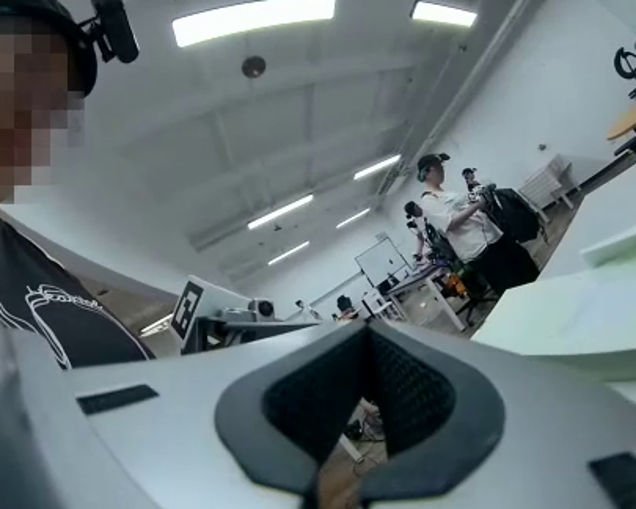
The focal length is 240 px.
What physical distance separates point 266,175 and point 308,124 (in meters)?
1.297

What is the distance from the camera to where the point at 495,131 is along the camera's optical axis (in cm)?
342.9

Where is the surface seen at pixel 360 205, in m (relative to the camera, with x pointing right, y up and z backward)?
(1.195, 1.413, -6.666)

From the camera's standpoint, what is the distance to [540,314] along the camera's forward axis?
39.7cm

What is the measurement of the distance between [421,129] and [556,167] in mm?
2990

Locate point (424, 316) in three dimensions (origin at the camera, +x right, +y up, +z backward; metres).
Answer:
(1.822, -1.152, -3.919)

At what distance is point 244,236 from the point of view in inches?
230.41

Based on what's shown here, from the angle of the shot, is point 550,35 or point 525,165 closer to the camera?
point 550,35

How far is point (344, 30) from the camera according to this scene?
2391 mm

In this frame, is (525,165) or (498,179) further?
(498,179)

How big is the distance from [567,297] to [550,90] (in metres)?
4.498

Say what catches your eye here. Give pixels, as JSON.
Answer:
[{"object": "box", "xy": [628, 305]}]

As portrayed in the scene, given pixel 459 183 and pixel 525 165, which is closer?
pixel 525 165

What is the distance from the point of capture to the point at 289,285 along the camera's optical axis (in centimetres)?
669.8

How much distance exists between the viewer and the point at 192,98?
8.357 feet

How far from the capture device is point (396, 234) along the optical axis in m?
6.249

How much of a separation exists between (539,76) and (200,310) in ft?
16.466

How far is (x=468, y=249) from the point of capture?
1632mm
